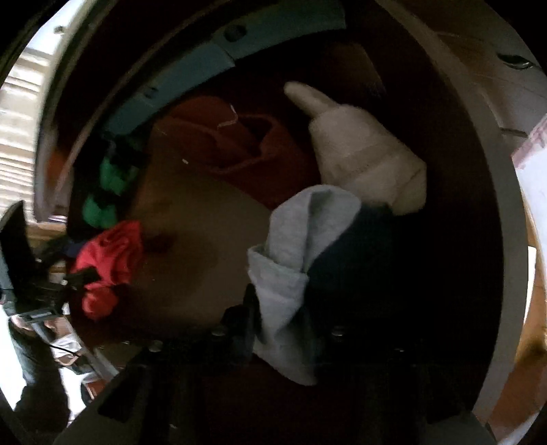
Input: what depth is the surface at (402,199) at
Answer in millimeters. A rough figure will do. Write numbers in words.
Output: eighty-six millimetres
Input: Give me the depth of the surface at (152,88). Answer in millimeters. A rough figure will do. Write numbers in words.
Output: one hundred seventy-six millimetres
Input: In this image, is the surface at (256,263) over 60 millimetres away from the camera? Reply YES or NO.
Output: YES
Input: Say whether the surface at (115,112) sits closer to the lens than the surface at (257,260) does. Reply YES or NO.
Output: NO
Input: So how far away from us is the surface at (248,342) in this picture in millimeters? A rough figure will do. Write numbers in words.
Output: seventy-four millimetres
